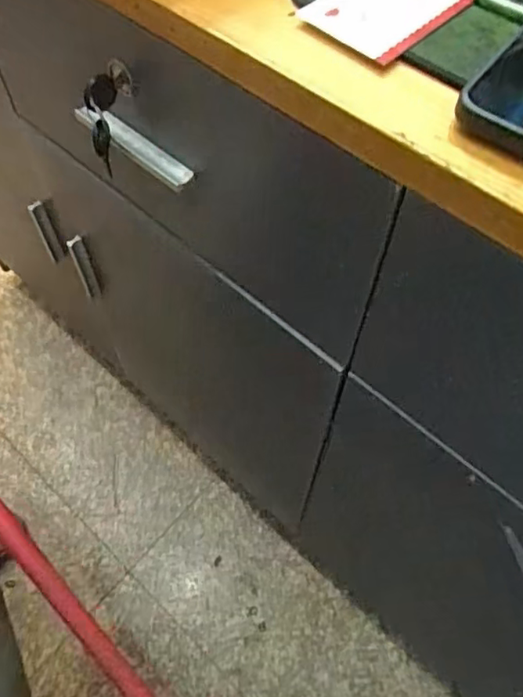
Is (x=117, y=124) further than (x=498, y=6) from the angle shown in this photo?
Yes

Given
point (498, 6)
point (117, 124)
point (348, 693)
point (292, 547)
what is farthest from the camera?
point (292, 547)

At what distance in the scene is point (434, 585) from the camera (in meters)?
0.951

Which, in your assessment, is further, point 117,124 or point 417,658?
point 417,658

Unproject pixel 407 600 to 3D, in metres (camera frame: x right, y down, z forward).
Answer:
(0.228, 0.391, 0.962)

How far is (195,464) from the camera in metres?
1.056

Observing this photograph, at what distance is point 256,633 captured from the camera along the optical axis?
93.3 centimetres

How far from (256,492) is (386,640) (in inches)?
11.45

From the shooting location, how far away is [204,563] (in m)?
0.975

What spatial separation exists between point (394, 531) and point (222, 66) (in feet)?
2.770

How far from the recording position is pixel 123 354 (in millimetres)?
976

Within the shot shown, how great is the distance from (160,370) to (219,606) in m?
0.377

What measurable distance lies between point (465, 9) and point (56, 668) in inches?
38.55

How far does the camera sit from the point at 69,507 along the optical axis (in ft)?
3.330

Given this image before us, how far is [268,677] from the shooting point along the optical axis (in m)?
0.907

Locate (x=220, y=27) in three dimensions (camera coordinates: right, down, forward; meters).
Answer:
(-0.020, -0.153, 0.270)

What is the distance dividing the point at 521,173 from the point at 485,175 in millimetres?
14

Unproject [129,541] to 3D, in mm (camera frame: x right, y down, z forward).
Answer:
(-215, 311, 988)

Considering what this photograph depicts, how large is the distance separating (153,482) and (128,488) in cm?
4.5

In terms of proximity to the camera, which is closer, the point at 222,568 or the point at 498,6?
the point at 498,6

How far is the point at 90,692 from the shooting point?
2.922 ft

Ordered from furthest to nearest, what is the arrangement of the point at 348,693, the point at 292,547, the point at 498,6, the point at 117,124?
1. the point at 292,547
2. the point at 348,693
3. the point at 117,124
4. the point at 498,6

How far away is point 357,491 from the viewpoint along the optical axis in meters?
0.976
